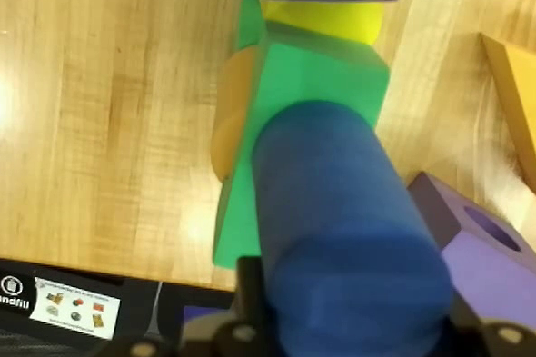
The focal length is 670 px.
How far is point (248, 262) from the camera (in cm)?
16.0
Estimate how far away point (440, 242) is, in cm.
34.8
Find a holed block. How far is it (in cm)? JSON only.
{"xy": [505, 282], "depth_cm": 34.7}
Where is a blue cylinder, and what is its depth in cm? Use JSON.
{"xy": [360, 292], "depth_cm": 13.5}
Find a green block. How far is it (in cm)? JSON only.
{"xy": [315, 66], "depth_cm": 19.0}
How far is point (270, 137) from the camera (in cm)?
19.0
